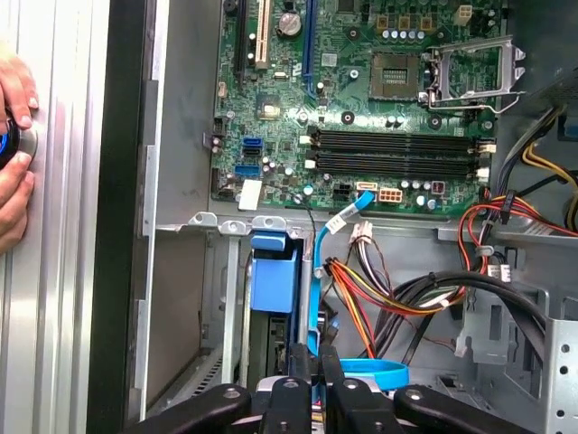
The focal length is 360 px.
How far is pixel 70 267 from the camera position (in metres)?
0.36

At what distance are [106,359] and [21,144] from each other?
29.1 centimetres

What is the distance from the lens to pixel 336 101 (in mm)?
319

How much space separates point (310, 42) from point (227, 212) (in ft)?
0.56

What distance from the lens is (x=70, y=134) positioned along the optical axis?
35.9 cm

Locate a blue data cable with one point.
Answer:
(318, 280)

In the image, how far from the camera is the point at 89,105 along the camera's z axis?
1.171 feet

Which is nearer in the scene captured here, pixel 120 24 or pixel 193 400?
pixel 193 400

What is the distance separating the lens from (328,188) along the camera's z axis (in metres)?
0.32

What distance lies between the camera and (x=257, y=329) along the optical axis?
18.7cm

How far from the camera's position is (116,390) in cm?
17.2

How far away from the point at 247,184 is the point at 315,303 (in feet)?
0.33

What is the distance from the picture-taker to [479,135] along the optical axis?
11.70 inches

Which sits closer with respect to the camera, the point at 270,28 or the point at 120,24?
the point at 120,24

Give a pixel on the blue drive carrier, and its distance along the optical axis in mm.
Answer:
(274,277), 182 mm

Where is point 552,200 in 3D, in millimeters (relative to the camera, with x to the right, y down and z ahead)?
(232, -19, 312)

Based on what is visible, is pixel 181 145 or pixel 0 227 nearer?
pixel 181 145

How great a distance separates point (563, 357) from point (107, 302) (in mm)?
217

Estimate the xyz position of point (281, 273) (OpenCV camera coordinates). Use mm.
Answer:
(-4, 26, 182)
